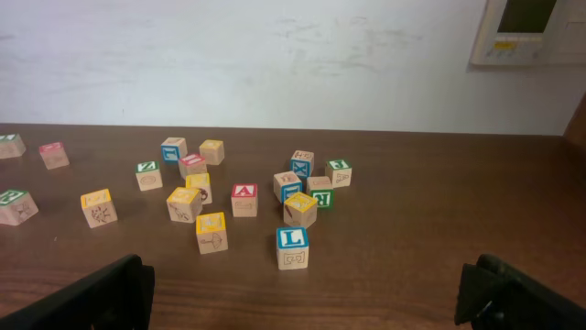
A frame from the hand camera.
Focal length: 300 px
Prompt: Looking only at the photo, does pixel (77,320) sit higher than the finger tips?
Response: no

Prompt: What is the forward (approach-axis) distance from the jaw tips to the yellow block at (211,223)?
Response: roughly 0.194m

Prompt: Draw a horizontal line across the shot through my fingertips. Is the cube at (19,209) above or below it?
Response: above

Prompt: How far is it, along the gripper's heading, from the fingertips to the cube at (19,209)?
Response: roughly 0.231m

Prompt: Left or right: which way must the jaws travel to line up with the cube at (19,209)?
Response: left

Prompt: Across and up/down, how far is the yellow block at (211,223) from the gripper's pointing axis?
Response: left by 0.087m, down by 0.121m

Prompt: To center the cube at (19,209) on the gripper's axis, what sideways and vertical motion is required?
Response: left by 0.334m, down by 0.129m

